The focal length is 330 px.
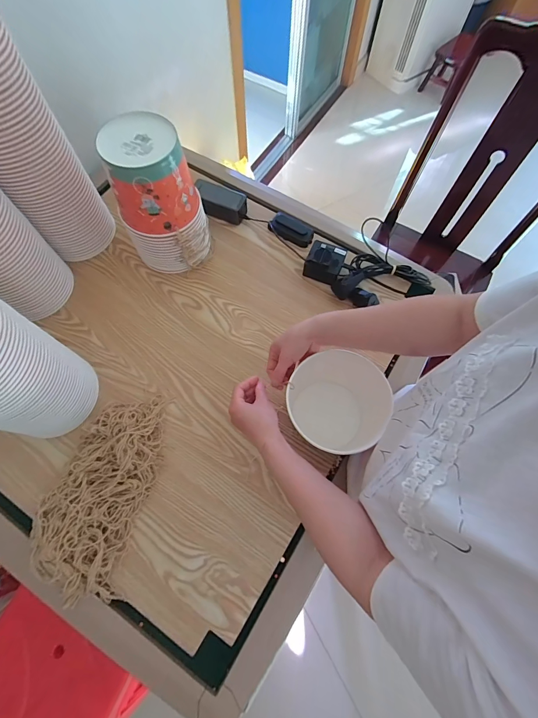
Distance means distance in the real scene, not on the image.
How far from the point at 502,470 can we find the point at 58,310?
795 millimetres

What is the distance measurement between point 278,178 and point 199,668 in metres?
2.17

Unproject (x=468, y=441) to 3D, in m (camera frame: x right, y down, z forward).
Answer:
(0.174, 0.072, 0.286)

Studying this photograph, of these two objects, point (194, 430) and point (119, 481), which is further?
point (194, 430)

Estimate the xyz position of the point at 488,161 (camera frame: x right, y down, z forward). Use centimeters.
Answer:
(64.5, -57.8, 96.4)

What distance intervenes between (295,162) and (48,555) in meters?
2.09

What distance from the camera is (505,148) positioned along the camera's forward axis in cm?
93.5

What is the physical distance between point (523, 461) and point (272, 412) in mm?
314

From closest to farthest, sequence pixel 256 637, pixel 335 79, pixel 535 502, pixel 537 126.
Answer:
1. pixel 535 502
2. pixel 256 637
3. pixel 537 126
4. pixel 335 79

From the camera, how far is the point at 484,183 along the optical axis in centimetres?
102.3

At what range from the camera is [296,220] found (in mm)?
785

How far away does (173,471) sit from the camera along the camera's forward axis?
586mm

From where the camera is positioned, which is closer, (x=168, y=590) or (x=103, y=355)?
(x=168, y=590)

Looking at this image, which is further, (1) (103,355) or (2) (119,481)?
(1) (103,355)

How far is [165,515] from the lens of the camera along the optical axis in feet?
1.84

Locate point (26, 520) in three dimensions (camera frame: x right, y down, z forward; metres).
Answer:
(-0.409, 0.272, 0.554)

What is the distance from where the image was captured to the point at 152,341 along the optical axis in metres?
0.68

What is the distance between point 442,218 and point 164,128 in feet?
3.21

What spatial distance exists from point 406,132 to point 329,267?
202.4 centimetres

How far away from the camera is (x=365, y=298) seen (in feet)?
2.20

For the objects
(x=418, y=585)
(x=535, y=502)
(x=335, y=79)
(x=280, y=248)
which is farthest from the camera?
(x=335, y=79)

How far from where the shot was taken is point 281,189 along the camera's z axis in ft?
6.64

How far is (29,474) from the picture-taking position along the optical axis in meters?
0.58
